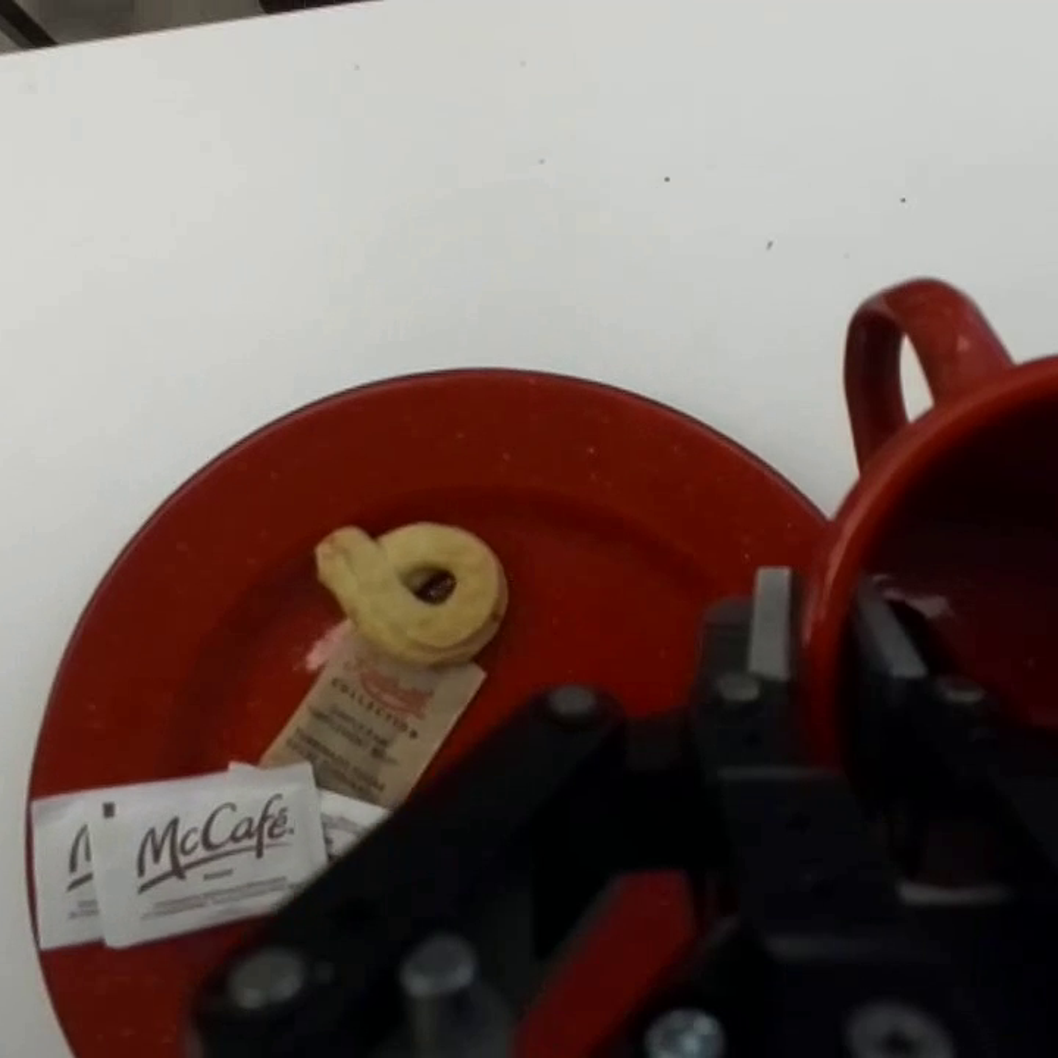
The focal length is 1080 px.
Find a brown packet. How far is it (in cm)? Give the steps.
Position in the image: (381, 707)
Edges: (315, 680), (433, 757)
Apparent size = √((433 − 315)² + (757 − 680)²) = 141 px
Physical size ≈ 4.2 cm
Depth = focal length × physical size / apparent size = 1080 × 4.2 / 141 = 32.2 cm
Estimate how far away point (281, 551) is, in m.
0.319
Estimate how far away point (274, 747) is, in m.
0.326
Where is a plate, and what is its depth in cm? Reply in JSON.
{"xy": [629, 512], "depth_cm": 31.1}
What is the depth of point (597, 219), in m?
0.331
